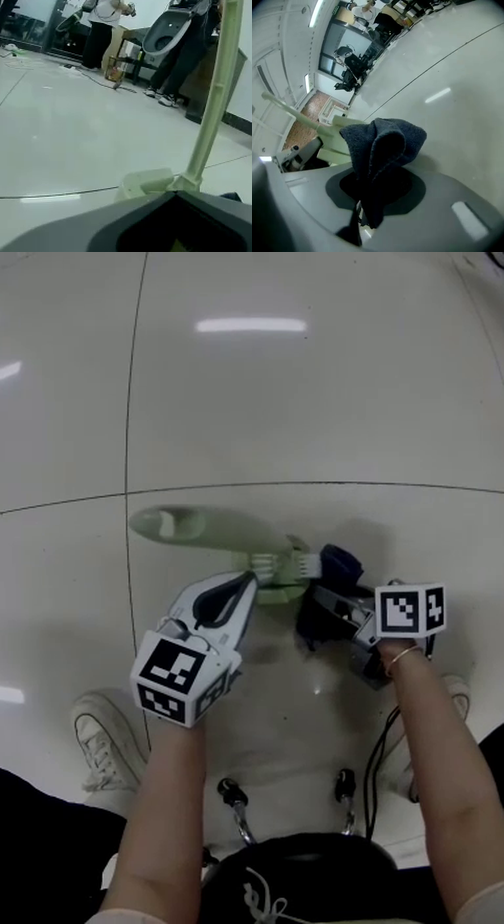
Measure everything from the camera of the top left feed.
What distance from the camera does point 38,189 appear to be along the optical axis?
8.89 inches

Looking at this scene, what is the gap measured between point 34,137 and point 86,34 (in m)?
3.273

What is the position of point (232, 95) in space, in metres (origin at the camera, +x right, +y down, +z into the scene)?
(1.065, -0.309, 1.335)

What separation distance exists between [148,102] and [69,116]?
78.7 centimetres

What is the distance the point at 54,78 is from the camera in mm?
1017

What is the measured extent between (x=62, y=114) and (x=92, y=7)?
211.2cm

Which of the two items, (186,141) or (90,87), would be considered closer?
(186,141)

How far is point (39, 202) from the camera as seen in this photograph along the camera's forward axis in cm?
20.6

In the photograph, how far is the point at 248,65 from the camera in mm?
1184

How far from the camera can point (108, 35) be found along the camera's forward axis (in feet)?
6.973

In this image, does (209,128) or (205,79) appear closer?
(209,128)

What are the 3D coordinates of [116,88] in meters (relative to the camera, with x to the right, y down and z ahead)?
(-0.085, -0.314, 1.329)

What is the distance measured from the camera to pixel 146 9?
9.363 feet

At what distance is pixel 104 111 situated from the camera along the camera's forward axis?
2.211 ft

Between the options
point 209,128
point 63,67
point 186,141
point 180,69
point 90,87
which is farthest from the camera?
point 63,67

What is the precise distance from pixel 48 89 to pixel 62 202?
0.637 metres

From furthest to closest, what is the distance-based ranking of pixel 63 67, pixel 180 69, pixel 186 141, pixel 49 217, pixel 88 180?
pixel 63 67 > pixel 180 69 > pixel 186 141 > pixel 88 180 > pixel 49 217

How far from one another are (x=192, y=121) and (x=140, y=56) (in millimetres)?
1542

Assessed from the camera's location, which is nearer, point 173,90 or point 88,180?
point 88,180

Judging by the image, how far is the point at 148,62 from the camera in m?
2.293

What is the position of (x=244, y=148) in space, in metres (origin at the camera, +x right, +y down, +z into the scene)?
(0.621, 0.135, 0.687)

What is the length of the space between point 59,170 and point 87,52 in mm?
2284

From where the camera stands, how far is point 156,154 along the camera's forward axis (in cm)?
43.3
